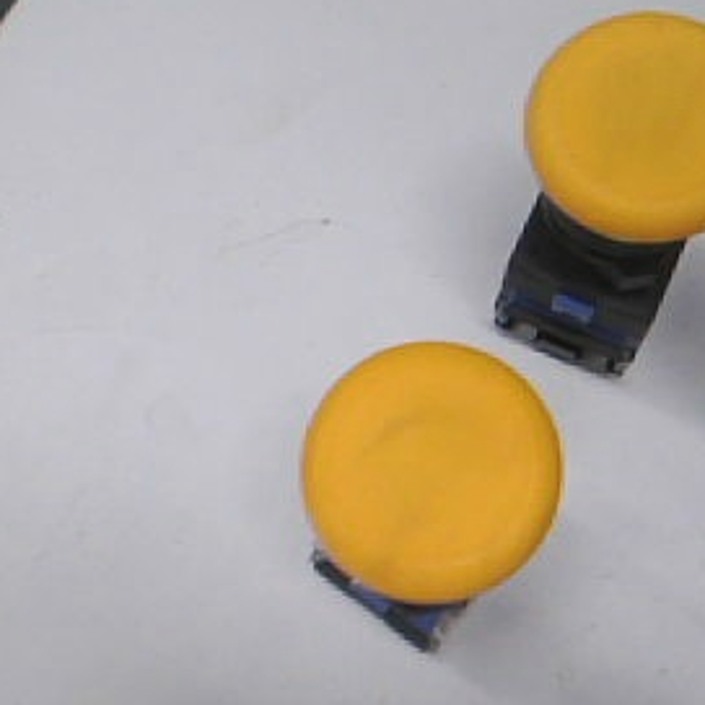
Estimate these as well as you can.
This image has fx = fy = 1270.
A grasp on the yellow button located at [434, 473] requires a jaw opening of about 3.7 cm.
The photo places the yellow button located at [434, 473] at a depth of 18.3 cm.
